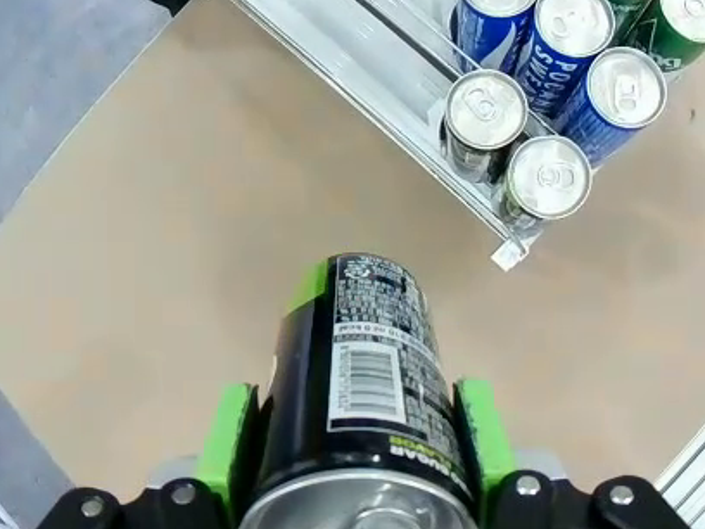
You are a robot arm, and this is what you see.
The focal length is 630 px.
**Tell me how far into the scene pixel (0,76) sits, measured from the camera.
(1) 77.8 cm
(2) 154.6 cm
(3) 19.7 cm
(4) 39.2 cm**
2

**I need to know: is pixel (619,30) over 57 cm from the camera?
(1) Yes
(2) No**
2

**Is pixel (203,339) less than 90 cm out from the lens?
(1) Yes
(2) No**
1

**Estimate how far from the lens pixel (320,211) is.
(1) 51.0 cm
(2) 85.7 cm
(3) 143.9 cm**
1

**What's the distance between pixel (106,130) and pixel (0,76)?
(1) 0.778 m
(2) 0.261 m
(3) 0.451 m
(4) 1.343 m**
4

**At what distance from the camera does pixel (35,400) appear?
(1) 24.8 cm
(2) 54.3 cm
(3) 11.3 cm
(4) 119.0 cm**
2

